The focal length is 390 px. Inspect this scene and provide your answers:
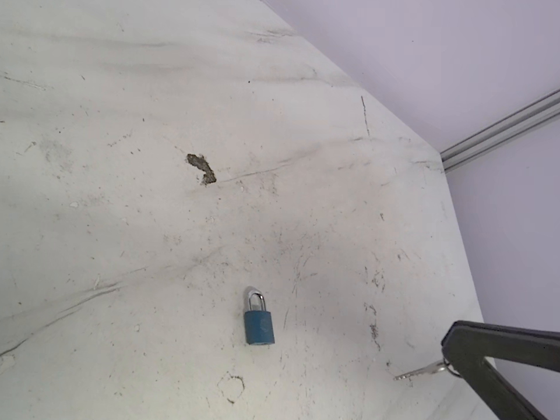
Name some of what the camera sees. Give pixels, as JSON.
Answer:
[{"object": "silver key", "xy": [428, 369]}]

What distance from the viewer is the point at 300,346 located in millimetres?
342

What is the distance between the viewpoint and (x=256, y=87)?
0.445 m

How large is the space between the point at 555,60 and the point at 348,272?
524 mm

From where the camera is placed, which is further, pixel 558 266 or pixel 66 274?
pixel 558 266

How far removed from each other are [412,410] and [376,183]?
0.280 m

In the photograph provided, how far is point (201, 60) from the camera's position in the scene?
393 millimetres

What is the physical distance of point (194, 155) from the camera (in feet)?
1.103

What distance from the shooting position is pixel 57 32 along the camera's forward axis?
11.04 inches

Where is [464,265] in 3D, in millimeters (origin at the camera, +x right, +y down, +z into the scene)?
(309, 95, 720)

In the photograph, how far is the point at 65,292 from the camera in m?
0.212

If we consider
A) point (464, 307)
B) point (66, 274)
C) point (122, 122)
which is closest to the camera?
point (66, 274)

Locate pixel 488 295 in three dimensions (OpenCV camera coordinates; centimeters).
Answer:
(36.8, 15.0, 75.7)

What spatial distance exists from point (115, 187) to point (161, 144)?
2.40 inches

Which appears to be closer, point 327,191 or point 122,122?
point 122,122

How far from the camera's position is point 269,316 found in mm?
314

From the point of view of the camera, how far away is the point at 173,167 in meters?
0.313

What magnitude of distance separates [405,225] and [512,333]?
42.2cm
